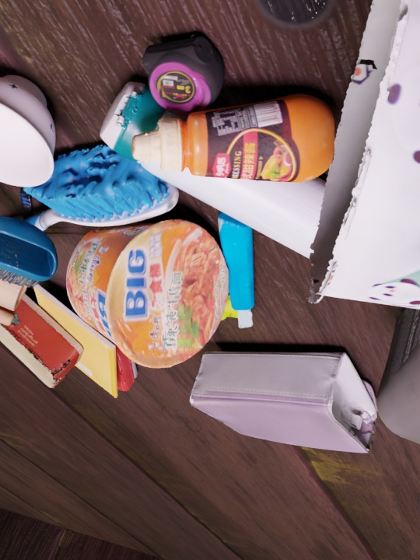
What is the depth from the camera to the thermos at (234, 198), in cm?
60.8
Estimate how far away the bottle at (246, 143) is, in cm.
54.1
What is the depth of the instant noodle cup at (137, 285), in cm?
74.7
